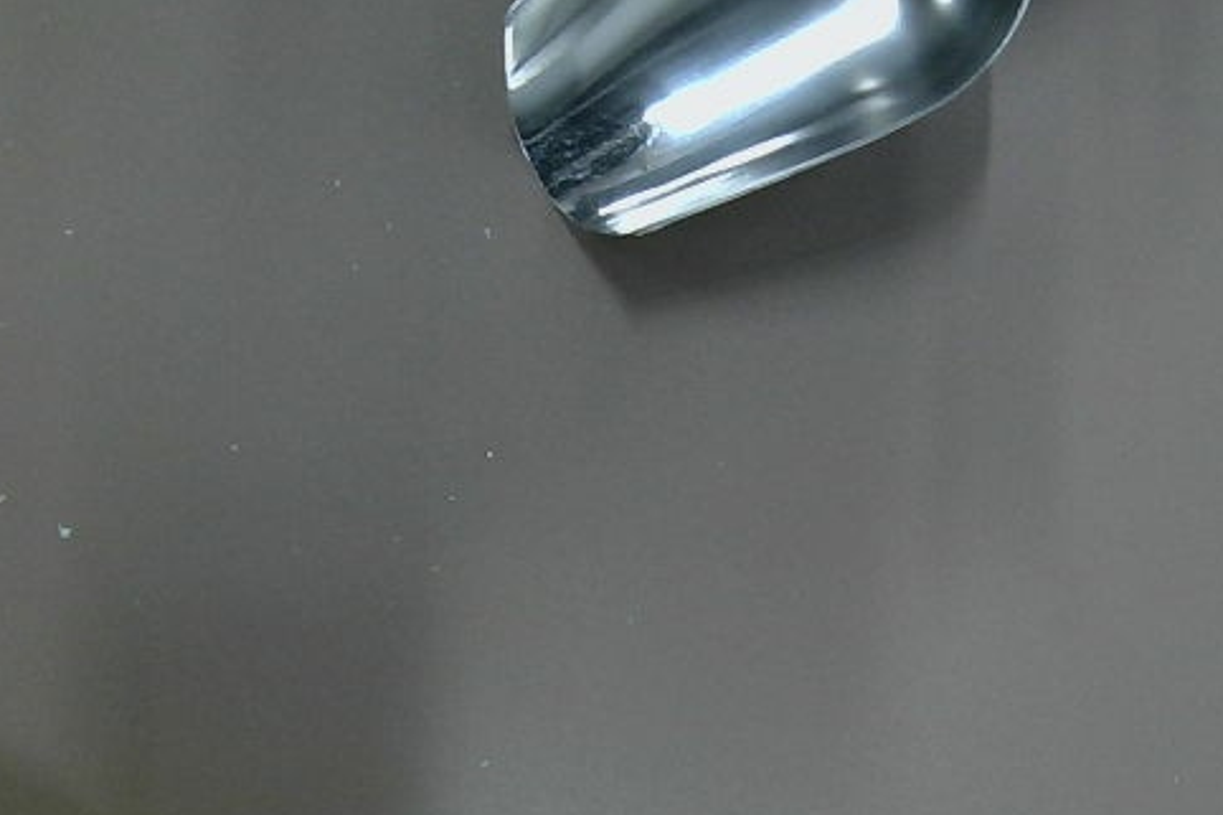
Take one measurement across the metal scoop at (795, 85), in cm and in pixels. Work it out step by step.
Real span ≈ 12.5 cm
Edges: (506, 85), (970, 85)
Span in pixels = 970 - 506 = 464 px
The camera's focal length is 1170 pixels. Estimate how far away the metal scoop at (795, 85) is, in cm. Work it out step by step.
Distance from the camera = focal length * real span / span in pixels = 1170 * 12.5 / 464 = 31.5 cm
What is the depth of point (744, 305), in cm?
33.7
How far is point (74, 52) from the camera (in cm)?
32.7
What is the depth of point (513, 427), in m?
0.333
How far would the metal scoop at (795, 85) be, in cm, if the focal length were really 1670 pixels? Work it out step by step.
Distance from the camera = focal length * real span / span in pixels = 1670 * 12.5 / 464 = 45.0 cm
